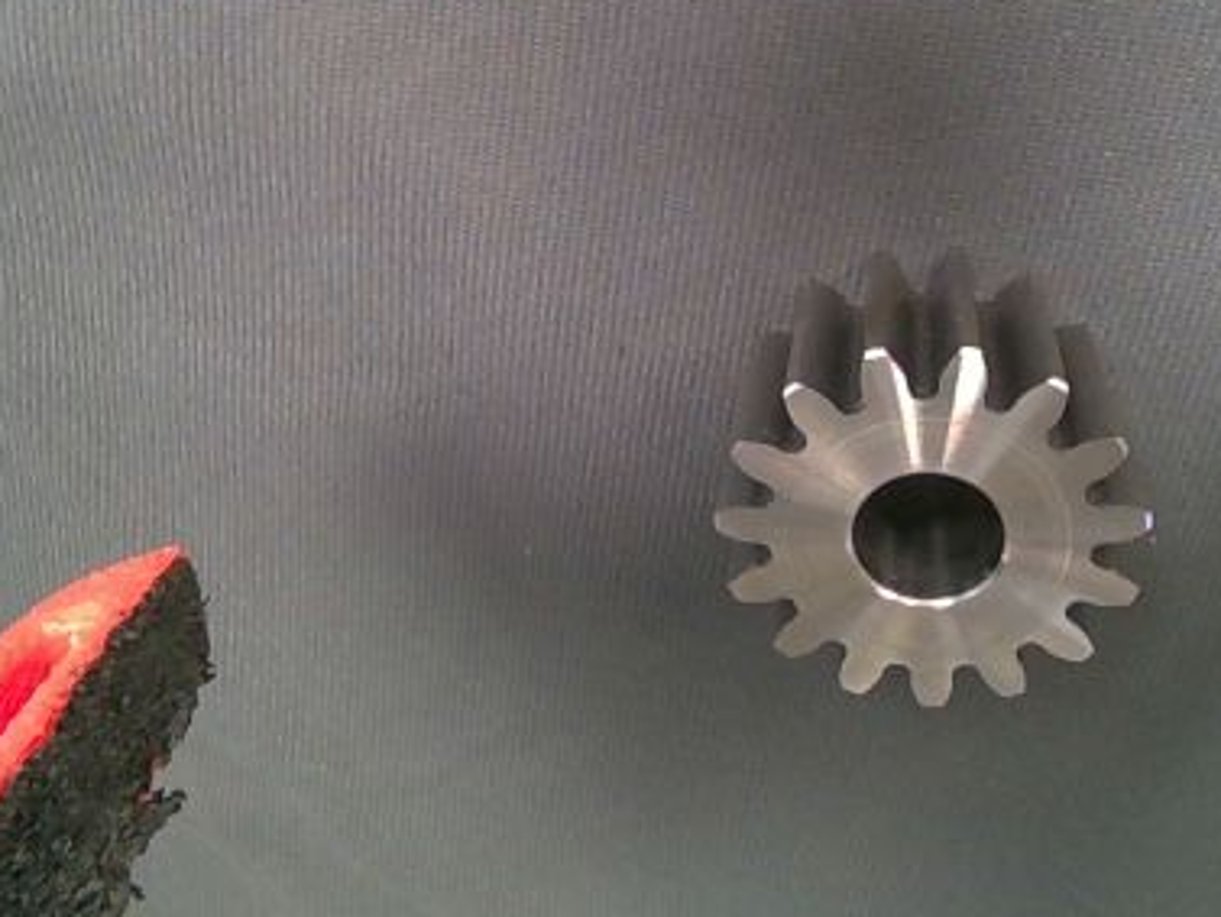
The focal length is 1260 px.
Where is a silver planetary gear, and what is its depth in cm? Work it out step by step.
Pixel: (931, 455)
Edges: (741, 443), (1148, 520)
Span in pixels = sqrt((1148 - 741)**2 + (520 - 443)**2) = 414 px
True span ~ 3.9 cm
Distance = focal length * true span / span in pixels = 1260 * 3.9 / 414 = 11.9 cm
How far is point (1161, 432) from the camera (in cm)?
14.4
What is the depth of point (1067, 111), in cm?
13.1
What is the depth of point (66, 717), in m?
0.076
